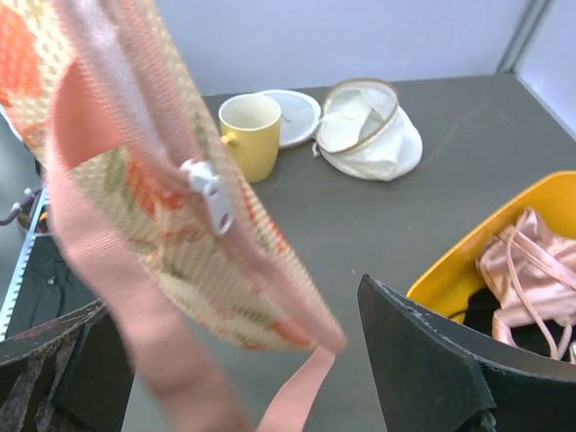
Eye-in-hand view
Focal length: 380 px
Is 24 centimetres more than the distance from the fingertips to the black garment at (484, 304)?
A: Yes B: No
B
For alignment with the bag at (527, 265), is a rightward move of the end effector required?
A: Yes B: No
A
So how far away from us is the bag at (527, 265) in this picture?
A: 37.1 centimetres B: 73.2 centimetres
A
